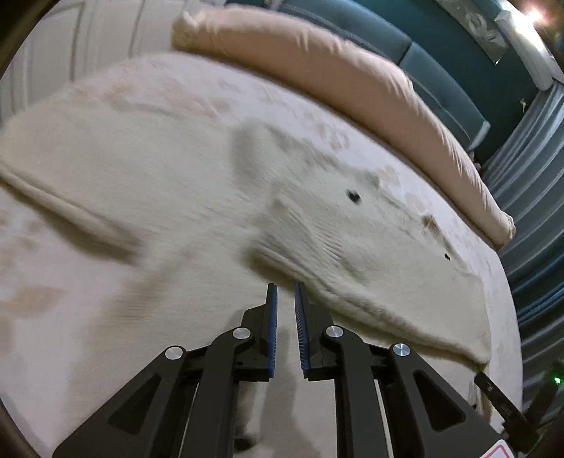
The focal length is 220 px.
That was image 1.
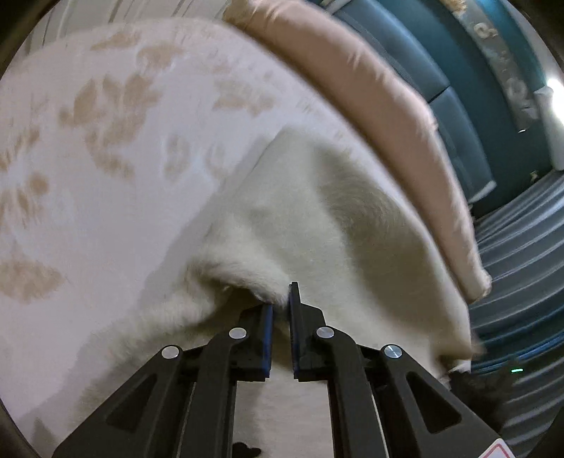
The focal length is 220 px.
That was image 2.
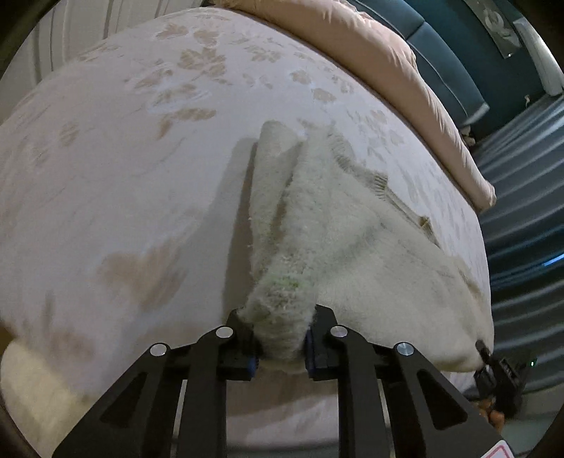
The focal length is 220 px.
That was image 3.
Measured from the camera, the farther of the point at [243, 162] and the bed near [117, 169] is the point at [243, 162].
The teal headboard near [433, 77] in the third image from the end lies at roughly 1001 millimetres from the camera.
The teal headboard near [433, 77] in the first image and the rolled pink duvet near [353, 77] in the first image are 1338 millimetres apart.
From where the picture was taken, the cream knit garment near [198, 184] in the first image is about 173 millimetres away.
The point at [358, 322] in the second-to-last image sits 166 millimetres from the camera.
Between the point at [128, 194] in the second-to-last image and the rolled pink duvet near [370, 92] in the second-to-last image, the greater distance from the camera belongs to the rolled pink duvet near [370, 92] in the second-to-last image.
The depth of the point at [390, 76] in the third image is 549 millimetres.
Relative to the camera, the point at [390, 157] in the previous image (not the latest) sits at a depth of 539 millimetres.
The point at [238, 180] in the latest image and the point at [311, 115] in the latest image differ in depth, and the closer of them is the point at [238, 180] in the latest image.
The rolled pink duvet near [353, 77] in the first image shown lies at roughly 442 millimetres from the camera.
